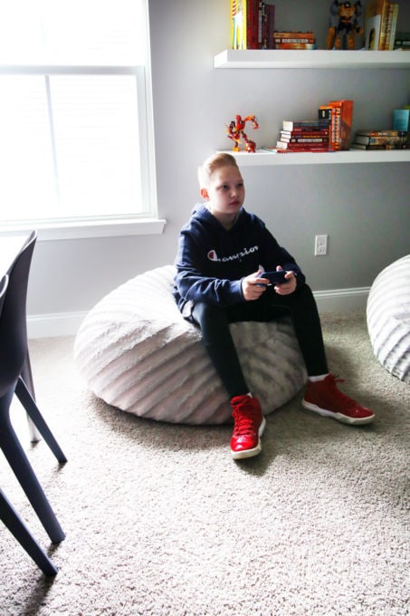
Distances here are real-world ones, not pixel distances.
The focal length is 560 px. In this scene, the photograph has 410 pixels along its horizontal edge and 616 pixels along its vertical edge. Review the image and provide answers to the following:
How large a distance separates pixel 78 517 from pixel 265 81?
209cm

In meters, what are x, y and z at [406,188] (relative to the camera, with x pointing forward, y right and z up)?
(2.95, 1.07, 0.63)

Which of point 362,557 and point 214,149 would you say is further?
point 214,149

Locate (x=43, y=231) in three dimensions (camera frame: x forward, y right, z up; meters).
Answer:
(2.57, -0.74, 0.35)

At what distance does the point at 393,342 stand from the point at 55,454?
4.29 ft

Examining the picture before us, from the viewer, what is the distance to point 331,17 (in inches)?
101

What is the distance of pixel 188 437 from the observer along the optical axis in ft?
6.07

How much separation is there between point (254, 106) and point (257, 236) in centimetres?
87

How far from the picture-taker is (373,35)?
2539mm

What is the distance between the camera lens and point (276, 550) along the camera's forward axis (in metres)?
1.36

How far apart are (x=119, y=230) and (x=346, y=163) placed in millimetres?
1183

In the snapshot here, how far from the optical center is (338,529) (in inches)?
56.1

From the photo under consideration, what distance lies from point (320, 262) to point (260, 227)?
924mm

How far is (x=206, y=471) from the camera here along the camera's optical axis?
5.47 ft

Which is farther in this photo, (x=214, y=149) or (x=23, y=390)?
(x=214, y=149)

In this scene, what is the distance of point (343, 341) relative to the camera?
8.57 feet

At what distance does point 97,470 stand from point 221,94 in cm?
179

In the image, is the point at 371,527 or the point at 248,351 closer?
the point at 371,527

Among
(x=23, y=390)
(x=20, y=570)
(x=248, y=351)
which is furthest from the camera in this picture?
(x=248, y=351)

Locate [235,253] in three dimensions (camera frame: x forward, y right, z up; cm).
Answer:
(209, 12, 21)

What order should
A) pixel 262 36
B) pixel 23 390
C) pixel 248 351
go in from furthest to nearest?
pixel 262 36, pixel 248 351, pixel 23 390

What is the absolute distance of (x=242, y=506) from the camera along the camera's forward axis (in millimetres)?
1514

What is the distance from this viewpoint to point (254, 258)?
212 centimetres
